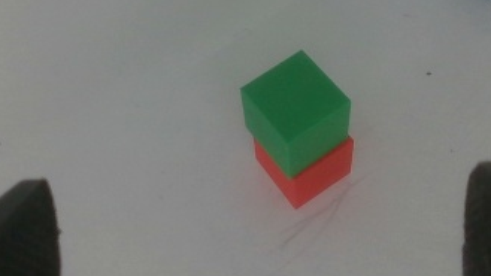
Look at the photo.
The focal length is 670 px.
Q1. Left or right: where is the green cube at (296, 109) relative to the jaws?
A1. right

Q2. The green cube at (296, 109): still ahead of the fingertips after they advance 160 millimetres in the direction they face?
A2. yes

